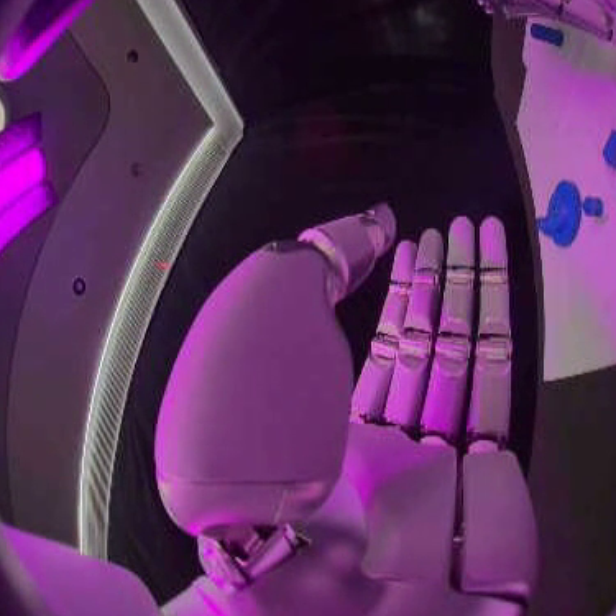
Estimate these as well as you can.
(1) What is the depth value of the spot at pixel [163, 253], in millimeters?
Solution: It's about 1342mm away.
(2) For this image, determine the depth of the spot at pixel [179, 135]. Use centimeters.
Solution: Somewhere near 140.9cm.
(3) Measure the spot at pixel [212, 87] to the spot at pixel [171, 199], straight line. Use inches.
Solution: Looks like 35.4in.
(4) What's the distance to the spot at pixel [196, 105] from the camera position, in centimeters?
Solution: Looks like 143.5cm.
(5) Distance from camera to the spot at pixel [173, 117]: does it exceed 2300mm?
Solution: no
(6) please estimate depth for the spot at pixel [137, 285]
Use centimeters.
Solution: Around 125.5cm.
